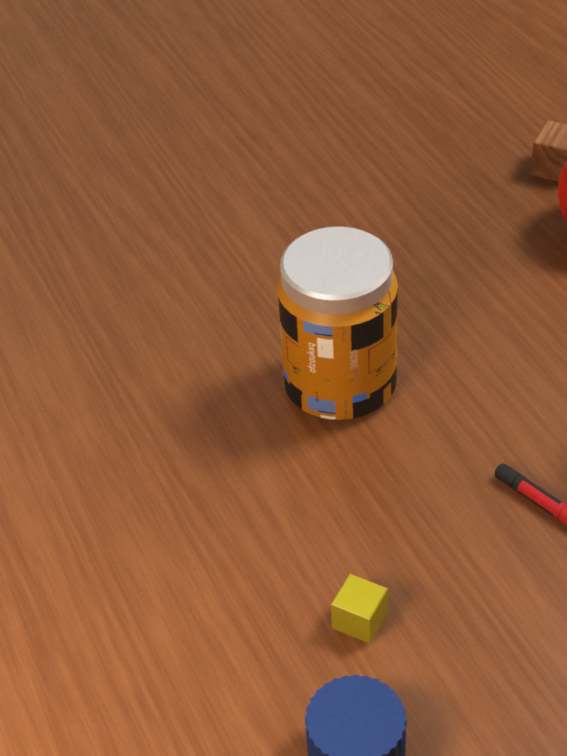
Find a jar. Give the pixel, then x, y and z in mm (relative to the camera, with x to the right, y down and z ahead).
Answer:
[338, 322], at (32, -32, 812)

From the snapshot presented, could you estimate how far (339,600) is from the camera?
75.0cm

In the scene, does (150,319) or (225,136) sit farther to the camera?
(225,136)

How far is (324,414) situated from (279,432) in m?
0.03

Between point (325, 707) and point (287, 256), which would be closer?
point (325, 707)

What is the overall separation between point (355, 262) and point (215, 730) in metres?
0.28

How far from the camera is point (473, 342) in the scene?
91.9 centimetres

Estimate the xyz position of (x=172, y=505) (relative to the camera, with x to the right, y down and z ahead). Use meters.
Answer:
(-0.066, 0.075, 0.833)

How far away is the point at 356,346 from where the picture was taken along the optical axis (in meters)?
0.83

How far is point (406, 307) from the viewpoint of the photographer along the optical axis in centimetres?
94.6

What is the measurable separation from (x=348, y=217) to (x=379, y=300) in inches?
8.29

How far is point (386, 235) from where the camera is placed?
1.00m

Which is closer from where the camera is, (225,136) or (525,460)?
(525,460)

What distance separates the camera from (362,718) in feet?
2.26

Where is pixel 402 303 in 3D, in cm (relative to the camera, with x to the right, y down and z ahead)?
(8.0, -5.1, 94.9)

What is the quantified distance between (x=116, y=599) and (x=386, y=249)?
255 millimetres

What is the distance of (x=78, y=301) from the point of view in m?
0.97

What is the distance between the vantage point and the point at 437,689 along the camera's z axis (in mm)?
735
